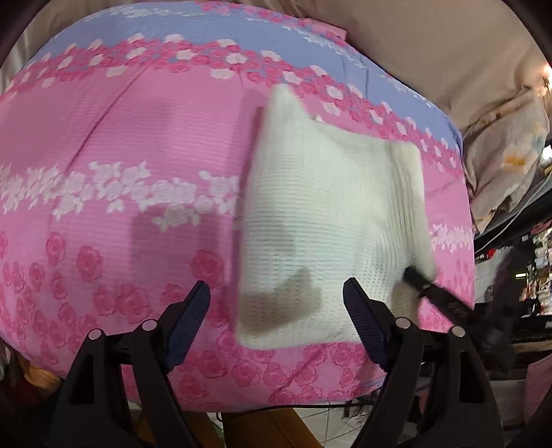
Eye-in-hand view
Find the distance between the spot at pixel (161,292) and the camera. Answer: Roughly 18.4 centimeters.
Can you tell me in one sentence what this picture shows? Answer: A robot gripper with dark fingers is over a pink floral bed cover with a folded piece of cream fabric lying on it.
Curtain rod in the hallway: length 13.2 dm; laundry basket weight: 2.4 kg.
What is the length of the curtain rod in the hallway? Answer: The curtain rod in the hallway is 13.2 dm long.
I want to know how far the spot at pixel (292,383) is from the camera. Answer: 20.2 centimeters, roughly.
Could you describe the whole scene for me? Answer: A cream piece of cloth lies on a pink cover with floral patterns and a blue band near the top. Dark gripper fingers reach in from the bottom, and another dark gripper at the right seems to be at the cloth's edge. Around the cover there are bunched fabrics and a bit of tiled floor.
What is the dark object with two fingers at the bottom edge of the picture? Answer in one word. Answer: Gripper
